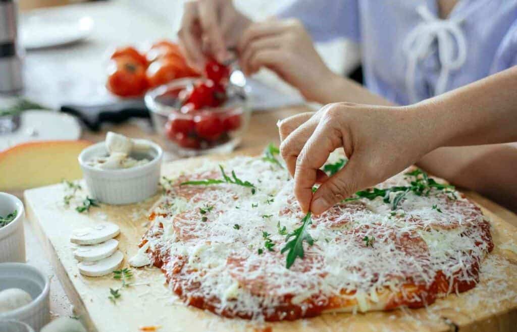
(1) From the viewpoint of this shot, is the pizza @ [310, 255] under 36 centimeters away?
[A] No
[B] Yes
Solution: A
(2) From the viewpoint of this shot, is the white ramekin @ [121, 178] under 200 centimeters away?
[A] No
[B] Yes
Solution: B
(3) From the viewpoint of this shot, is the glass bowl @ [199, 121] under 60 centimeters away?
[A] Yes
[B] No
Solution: B
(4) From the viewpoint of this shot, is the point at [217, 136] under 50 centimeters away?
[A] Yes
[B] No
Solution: B
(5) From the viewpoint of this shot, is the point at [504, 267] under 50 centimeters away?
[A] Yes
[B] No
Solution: B
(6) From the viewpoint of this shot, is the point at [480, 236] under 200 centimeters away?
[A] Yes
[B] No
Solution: A
